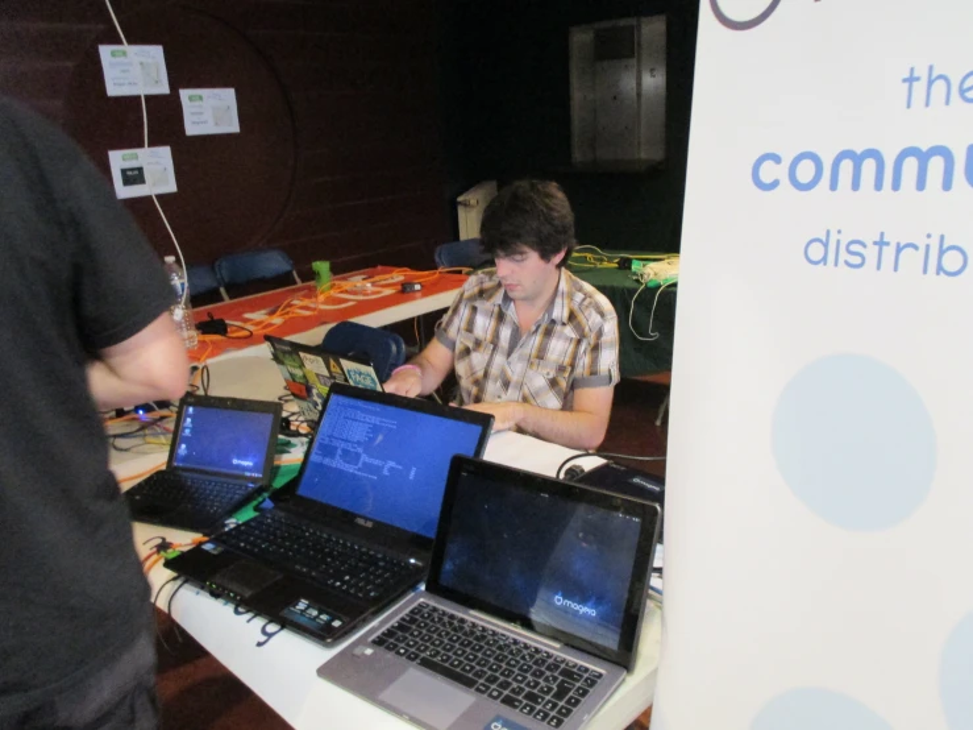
Query: Work out whether the laptop keyboard at pixel (490, 663) or the water bottle at pixel (181, 303) is the more distant one.
Result: the water bottle
Query: Quick question, how long is the water bottle at pixel (181, 303)?
Result: 0.26 metres
Query: Is the black laptop lid at pixel (547, 555) or the small laptop with stickers at pixel (317, 373) the nearer one?
Result: the black laptop lid
